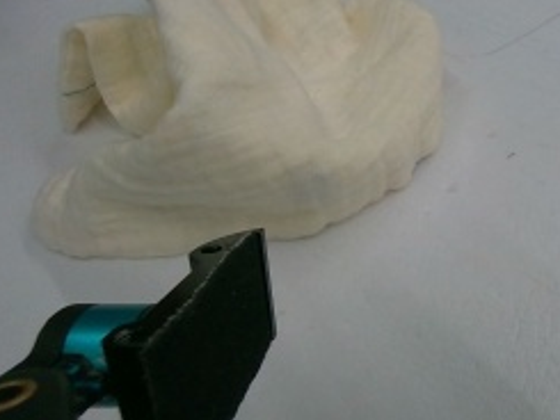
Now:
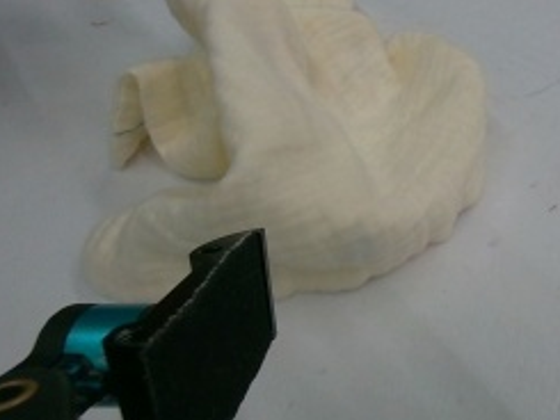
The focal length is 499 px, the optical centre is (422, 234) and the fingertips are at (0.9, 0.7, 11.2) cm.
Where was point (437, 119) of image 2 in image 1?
[393, 69]
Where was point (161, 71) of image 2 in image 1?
[109, 27]
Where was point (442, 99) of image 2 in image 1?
[397, 49]
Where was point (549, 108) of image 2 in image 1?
[507, 64]
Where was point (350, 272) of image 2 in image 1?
[307, 217]
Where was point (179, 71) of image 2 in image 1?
[128, 29]
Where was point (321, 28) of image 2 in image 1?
out of view
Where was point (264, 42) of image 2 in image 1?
out of view
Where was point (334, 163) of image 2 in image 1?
[286, 103]
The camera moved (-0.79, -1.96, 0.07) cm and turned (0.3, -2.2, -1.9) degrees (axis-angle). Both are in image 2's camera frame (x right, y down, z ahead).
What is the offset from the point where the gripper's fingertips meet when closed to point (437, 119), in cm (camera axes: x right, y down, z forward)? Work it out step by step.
Same point in image 1: (393, 69)
Lens distortion: small
Without the rotation = (393, 69) rotated by (-0.3, 2.2, 1.9) degrees = (418, 72)
Shift in y = 72 − 119 = -47 px
Pixels from centre = 72 − 234 = -162 px
Depth = (focal length × move down − pixels from centre × move ahead) ÷ shift = (499 × (-1.96) − (-162) × 0.07) ÷ (-47) = (-978.04 − (-11.34)) ÷ (-47) = -966.7 ÷ (-47) = 20.6 cm
Right of the camera = (x − centre x) × depth ÷ focal length = (437 − 422) × 20.6 ÷ 499 = 0.6 cm
Down from the camera = (y − centre y) × depth ÷ focal length = (119 − 234) × 20.6 ÷ 499 = -4.7 cm
From the fingertips = (right, down, depth) − fingertips = (0.6, -4.7, 20.6) − (0.9, 0.7, 11.2) = (-0.3, -5.4, 9.4) cm
Between the fingers? no
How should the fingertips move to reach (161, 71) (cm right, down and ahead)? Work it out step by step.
Same point in image 1: (109, 27)
Lens distortion: small
Without the rotation = (109, 27) rotated by (-0.3, 2.2, 1.9) degrees = (142, 25)
Shift in y = 25 − 71 = -46 px
Pixels from centre = 25 − 234 = -209 px
Depth = (focal length × move down − pixels from centre × move ahead) ÷ shift = (499 × (-1.96) − (-209) × 0.07) ÷ (-46) = (-978.04 − (-14.63)) ÷ (-46) = -963.41 ÷ (-46) = 20.9 cm
Right of the camera = (x − centre x) × depth ÷ focal length = (161 − 422) × 20.9 ÷ 499 = -10.9 cm
Down from the camera = (y − centre y) × depth ÷ focal length = (71 − 234) × 20.9 ÷ 499 = -6.8 cm
From the fingertips = (right, down, depth) − fingertips = (-10.9, -6.8, 20.9) − (0.9, 0.7, 11.2) = (-11.8, -7.5, 9.7) cm
Between the fingers? no
